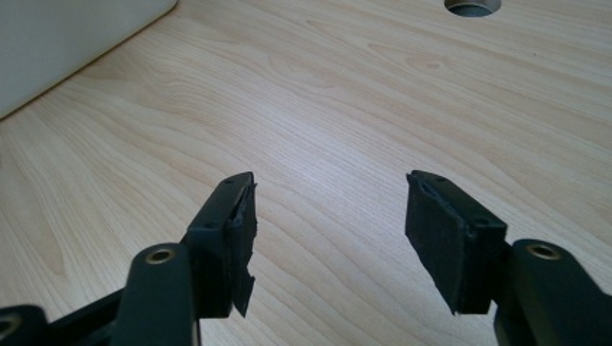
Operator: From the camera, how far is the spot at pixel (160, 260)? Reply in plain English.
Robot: From where the picture was taken, the spot at pixel (160, 260) is about 6.6 centimeters away.
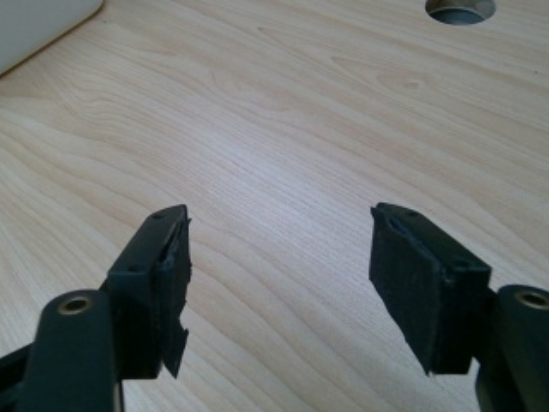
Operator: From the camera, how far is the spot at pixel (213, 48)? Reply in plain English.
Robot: From where the picture was taken, the spot at pixel (213, 48) is about 30.7 centimeters away.
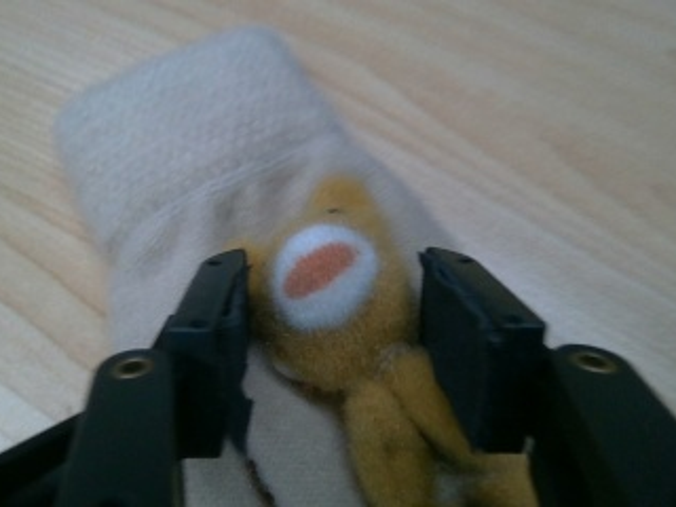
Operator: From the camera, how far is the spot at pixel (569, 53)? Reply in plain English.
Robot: From where the picture was taken, the spot at pixel (569, 53) is about 16.6 centimeters away.
